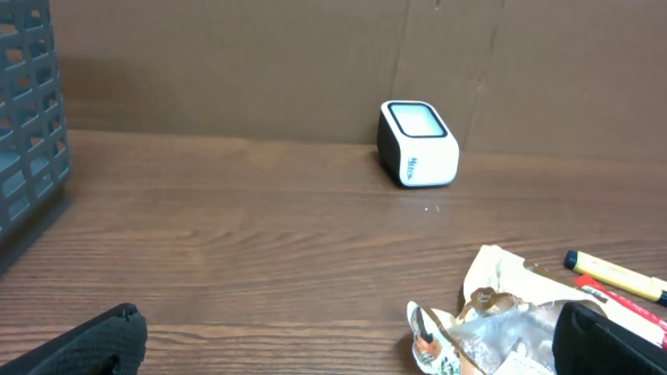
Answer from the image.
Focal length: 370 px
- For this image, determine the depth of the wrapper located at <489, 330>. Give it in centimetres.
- around 26.8 centimetres
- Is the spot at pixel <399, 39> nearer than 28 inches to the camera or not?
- yes
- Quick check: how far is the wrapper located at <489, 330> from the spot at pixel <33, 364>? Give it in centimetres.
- around 27.5 centimetres
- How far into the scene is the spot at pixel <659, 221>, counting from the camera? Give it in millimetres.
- around 491 millimetres
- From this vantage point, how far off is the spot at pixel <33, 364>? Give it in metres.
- around 0.063 metres
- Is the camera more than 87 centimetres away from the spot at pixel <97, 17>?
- no
